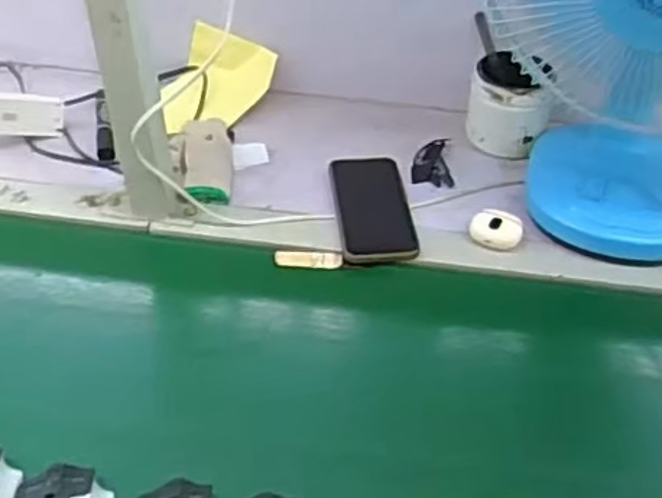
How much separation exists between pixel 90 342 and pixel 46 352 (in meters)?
0.039

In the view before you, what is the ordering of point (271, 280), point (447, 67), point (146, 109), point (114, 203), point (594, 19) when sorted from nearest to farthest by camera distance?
point (594, 19)
point (146, 109)
point (114, 203)
point (447, 67)
point (271, 280)

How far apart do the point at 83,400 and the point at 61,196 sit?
22.4 centimetres

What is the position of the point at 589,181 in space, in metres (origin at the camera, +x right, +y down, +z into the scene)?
(0.260, -0.068, 0.796)

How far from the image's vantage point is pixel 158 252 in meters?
1.086

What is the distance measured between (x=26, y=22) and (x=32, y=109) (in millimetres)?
182

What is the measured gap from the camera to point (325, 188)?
872 mm

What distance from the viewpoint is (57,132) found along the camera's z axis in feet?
3.126

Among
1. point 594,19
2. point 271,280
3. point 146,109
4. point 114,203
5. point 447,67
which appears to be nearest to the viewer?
point 594,19

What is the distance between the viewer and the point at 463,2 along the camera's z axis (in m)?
0.894

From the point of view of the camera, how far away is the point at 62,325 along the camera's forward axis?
785 millimetres

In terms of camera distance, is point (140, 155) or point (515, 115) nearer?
point (140, 155)

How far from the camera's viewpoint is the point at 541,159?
847 mm

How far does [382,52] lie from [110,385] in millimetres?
501

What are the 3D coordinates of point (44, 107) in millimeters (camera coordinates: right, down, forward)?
(-325, -160, 950)

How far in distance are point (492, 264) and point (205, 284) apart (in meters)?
0.434

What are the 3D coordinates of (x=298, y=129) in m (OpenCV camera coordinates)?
(-0.037, -0.140, 0.959)

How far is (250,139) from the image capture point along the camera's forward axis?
3.122 ft

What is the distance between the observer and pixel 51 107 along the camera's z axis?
0.951m

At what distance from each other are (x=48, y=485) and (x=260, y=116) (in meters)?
0.522

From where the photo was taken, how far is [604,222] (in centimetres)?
80.2

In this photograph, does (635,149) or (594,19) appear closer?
(594,19)

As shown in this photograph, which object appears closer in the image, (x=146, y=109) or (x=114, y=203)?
(x=146, y=109)
